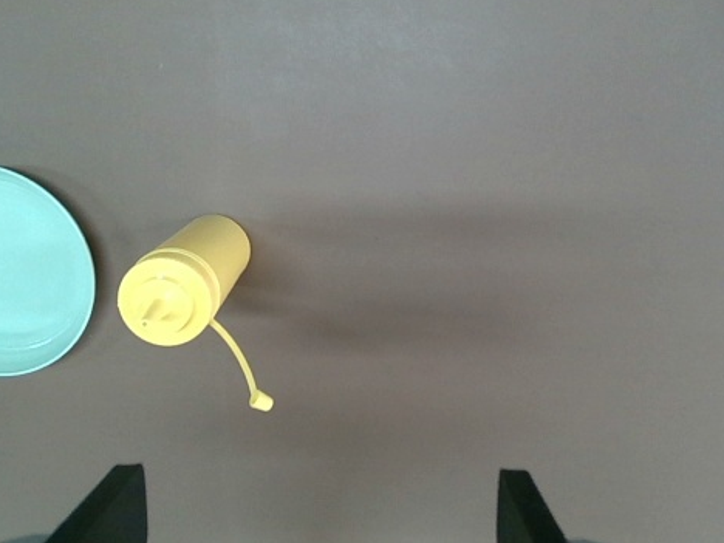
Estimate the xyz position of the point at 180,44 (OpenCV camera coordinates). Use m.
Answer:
(-0.155, -0.194, 0.507)

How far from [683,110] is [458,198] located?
20.8cm

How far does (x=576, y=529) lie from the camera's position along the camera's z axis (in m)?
0.627

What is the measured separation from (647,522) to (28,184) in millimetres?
688

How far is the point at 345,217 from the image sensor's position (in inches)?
21.36

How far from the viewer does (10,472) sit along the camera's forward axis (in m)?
0.618

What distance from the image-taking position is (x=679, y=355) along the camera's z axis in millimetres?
573

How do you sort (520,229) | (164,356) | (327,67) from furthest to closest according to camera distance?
(164,356)
(520,229)
(327,67)

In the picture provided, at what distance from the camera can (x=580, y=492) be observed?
61.5cm

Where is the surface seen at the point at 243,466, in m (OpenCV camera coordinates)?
(-0.120, 0.198, 0.612)

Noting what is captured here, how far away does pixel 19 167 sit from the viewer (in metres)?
0.536

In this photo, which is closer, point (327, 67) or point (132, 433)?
point (327, 67)

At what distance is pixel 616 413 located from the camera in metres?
0.591

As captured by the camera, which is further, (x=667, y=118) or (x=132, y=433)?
(x=132, y=433)

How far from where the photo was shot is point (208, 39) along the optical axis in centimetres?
50.5

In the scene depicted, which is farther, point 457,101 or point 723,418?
point 723,418

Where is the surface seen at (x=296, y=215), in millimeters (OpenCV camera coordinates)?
(-59, -51, 543)

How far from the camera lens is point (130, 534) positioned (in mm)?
143

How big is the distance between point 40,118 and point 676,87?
55.5cm

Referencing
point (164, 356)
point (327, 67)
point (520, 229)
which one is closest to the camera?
point (327, 67)

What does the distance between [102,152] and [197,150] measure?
0.085 meters

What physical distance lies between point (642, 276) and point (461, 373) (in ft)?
0.630

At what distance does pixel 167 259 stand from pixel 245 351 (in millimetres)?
213
